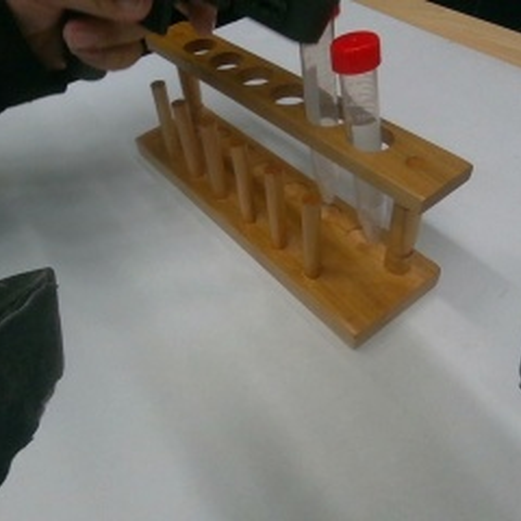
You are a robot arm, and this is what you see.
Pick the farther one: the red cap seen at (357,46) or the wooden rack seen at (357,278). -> wooden rack
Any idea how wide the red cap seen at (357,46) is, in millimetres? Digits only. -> 18
